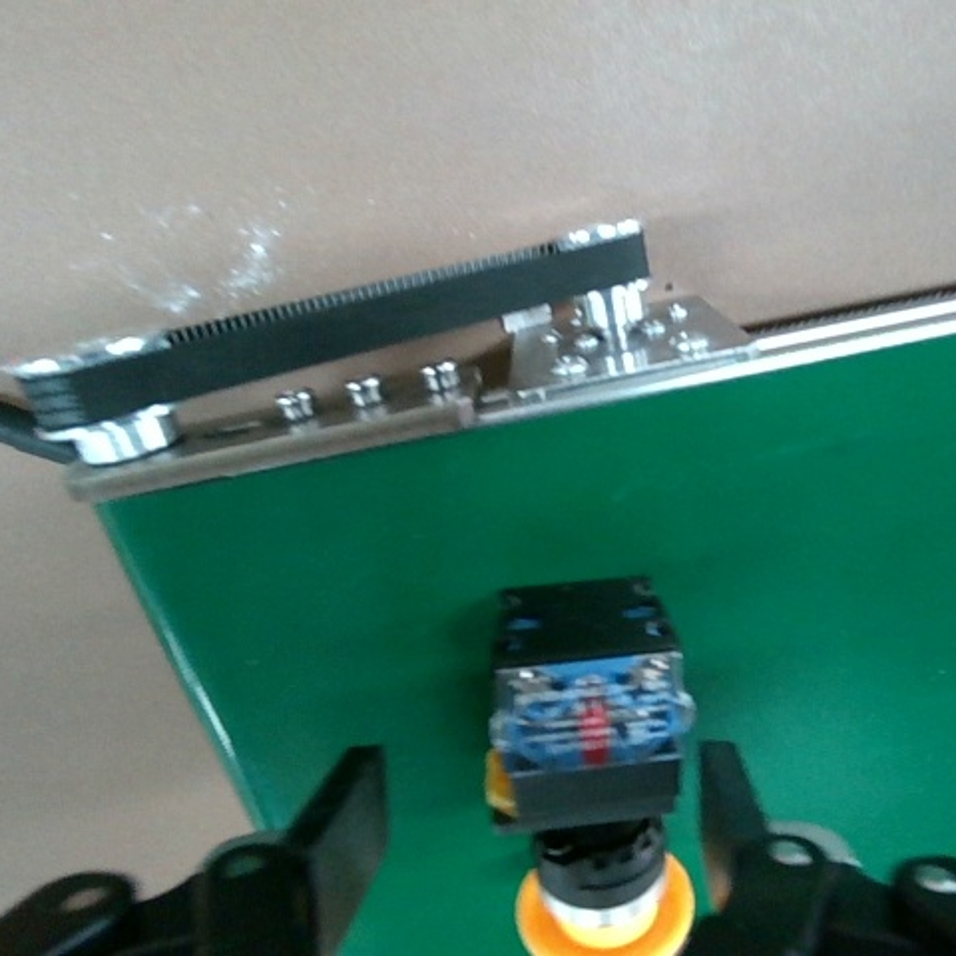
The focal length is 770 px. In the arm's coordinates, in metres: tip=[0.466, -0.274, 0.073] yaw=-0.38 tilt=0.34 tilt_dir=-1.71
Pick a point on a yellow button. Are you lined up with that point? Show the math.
Yellow button: at (586, 747)
Where the gripper would land: (543, 778)
Offset right in the picture ≈ 0.008 m
Offset up in the picture ≈ 0.025 m
Picture right, in the arm's axes = (cos(yaw), sin(yaw)) = (cos(-0.38), sin(-0.38)) = (0.929, -0.371)
Picture up, in the arm's axes = (-sin(yaw), cos(yaw)) = (0.371, 0.929)
Move = offset right × picture right + offset up × picture up = 0.008 × (0.929, -0.371) + 0.025 × (0.371, 0.929) = (0.017, 0.020) m
Goal = tip + move = (0.466, -0.274) + (0.017, 0.020) = (0.483, -0.254) m
Distance to move = √(0.017² + 0.020²) = 0.026 m
Lined up (within 0.02 m)? 0.026 ≥ 0.02, so no
